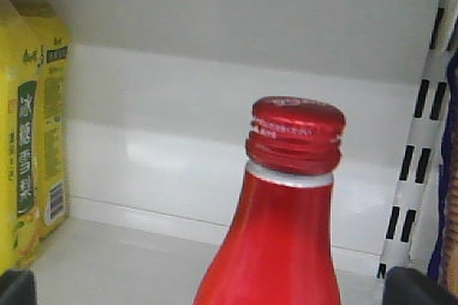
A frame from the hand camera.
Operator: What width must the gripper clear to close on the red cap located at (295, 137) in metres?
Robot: 0.024 meters
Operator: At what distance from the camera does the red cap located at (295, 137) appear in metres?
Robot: 0.165 meters
